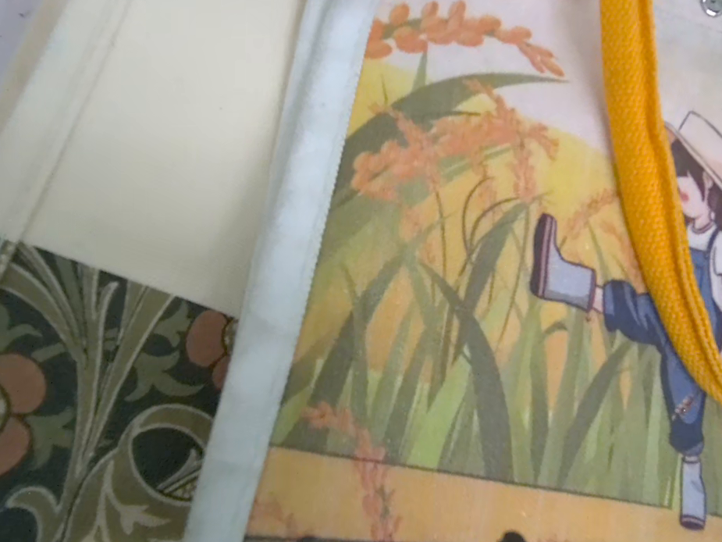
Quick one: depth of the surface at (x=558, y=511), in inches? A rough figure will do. roughly 6 inches
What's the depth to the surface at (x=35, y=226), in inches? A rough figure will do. roughly 5 inches
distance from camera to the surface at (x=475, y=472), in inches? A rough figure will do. roughly 6 inches
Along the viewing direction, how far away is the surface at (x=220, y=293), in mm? roughly 149 millimetres
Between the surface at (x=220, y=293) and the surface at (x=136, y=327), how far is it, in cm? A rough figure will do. roughly 2 centimetres
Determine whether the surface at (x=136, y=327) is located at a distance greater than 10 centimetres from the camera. yes
